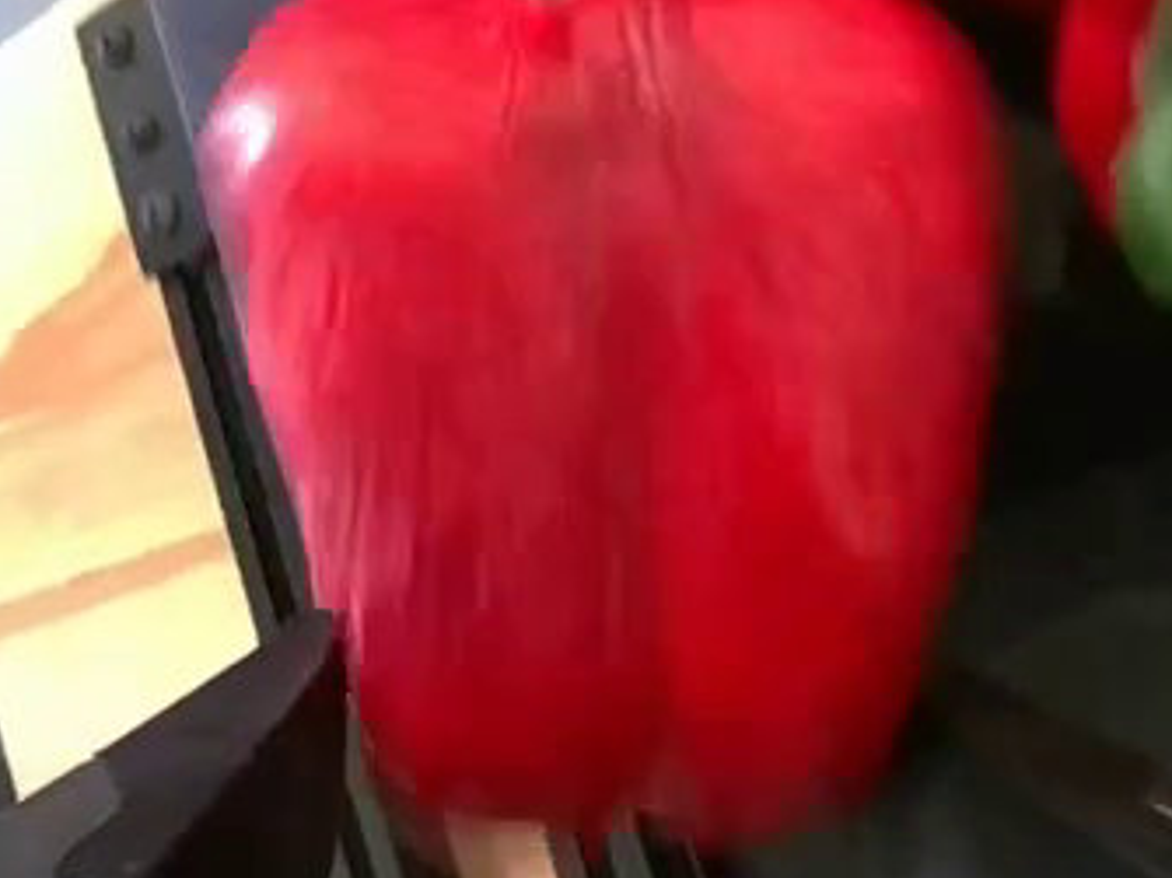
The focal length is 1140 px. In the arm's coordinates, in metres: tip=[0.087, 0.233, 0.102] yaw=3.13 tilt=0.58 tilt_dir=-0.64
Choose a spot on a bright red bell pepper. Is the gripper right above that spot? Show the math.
Bright red bell pepper: pixel (617, 383)
Going straight down, the gripper lands at: (587, 664)
Offset right in the image ≈ 0.011 m
Offset up in the image ≈ 0.026 m
Image right, in the arm's axes = (cos(yaw), sin(yaw)) = (cos(3.13), sin(3.13)) = (-1.000, 0.012)
Image up, in the arm's axes = (-sin(yaw), cos(yaw)) = (-0.012, -1.000)
Move = offset right × image right + offset up × image up = 0.011 × (-1.000, 0.012) + 0.026 × (-0.012, -1.000) = (-0.011, -0.026) m
Target = tip + move = (0.087, 0.233) + (-0.011, -0.026) = (0.076, 0.207) m
Length of the move = √((-0.011)² + (-0.026)²) = 0.028 m
Lined up (within 0.02 m)? 0.028 ≥ 0.02, so no
